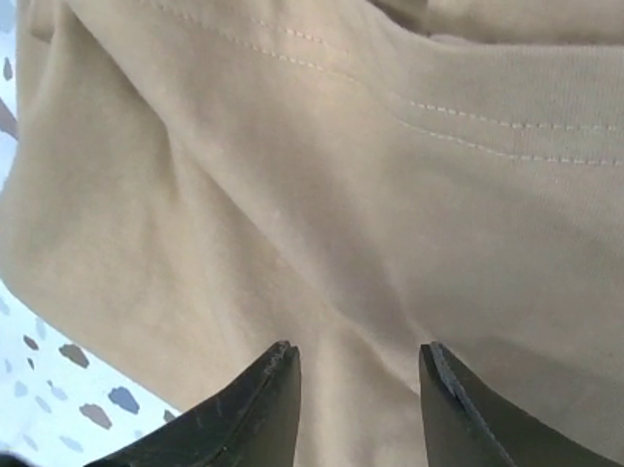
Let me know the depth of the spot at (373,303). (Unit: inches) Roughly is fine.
7 inches

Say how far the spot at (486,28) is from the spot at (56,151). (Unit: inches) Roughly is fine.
5 inches

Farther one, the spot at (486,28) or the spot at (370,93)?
The spot at (370,93)

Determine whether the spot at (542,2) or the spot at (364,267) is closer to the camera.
The spot at (542,2)

